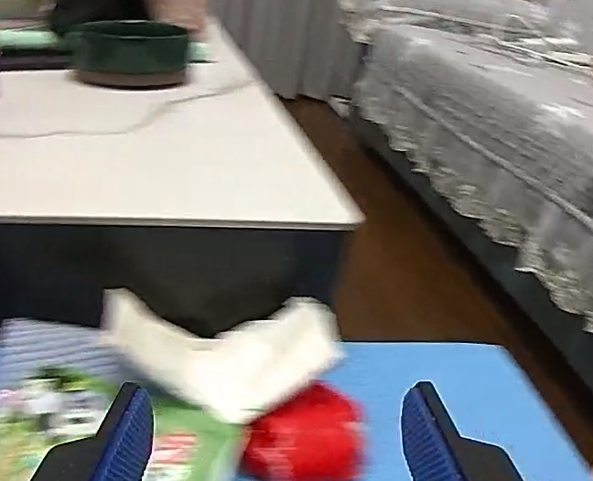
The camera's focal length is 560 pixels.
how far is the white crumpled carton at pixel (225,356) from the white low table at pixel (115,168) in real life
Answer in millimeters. Straight line: 150 mm.
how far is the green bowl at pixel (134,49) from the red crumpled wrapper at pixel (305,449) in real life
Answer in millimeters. Straight line: 439 mm.
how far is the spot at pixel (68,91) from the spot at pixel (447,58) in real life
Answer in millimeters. Straight line: 930 mm.
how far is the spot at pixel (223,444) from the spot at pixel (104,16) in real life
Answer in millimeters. Straight line: 568 mm.
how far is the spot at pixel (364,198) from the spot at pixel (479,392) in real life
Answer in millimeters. Straight line: 1098 mm.
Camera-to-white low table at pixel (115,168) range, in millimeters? Its depth is about 369 mm.
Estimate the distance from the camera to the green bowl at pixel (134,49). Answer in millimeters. The green bowl at pixel (134,49) sits about 542 mm away.
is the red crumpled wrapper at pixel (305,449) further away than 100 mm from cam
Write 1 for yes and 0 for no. 1
